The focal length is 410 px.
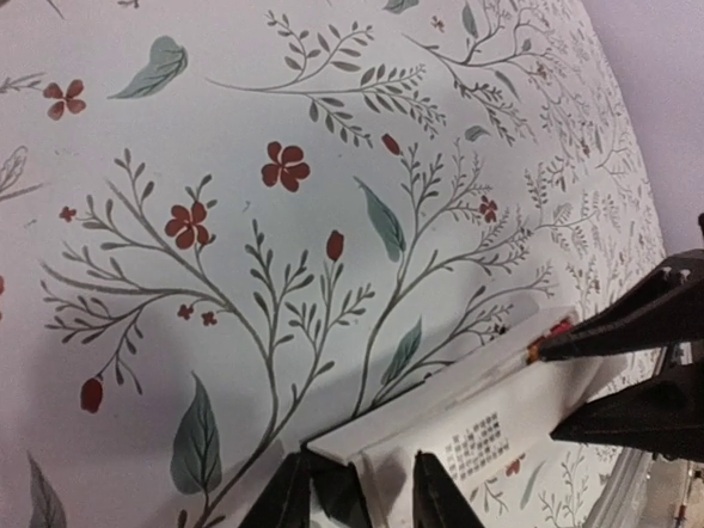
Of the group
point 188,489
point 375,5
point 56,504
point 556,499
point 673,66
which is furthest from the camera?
point 673,66

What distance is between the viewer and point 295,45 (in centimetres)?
12.9

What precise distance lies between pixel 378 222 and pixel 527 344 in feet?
0.250

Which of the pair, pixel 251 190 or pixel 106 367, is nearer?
pixel 106 367

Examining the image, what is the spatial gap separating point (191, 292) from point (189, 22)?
3.31 inches

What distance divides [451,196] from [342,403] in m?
0.096

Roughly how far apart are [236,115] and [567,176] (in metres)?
0.230

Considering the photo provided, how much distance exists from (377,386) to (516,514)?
0.406ft

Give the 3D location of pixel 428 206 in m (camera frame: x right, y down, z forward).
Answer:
(0.030, -0.023, 0.157)

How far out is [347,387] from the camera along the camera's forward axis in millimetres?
123

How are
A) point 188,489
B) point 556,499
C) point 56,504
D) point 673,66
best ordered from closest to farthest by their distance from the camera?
point 56,504, point 188,489, point 556,499, point 673,66

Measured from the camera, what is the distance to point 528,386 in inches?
4.98

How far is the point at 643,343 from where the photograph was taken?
0.360ft

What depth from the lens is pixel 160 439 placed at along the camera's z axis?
0.289 ft

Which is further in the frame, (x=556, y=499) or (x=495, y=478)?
(x=556, y=499)

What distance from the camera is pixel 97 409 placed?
0.080 m

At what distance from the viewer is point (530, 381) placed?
12.7 centimetres

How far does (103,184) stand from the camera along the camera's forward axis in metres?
0.088

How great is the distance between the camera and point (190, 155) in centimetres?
10.3

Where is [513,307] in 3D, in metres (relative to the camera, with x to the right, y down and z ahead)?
(0.077, 0.021, 0.184)

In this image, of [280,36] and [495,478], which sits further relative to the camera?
[495,478]

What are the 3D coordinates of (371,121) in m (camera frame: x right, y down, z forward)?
(0.007, -0.053, 0.145)

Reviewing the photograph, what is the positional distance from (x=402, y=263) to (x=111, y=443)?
0.109 meters
